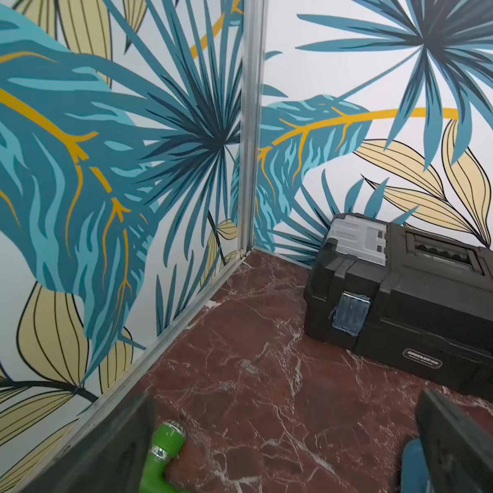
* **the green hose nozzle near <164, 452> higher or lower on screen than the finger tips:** lower
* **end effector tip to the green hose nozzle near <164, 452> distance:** 33.6 cm
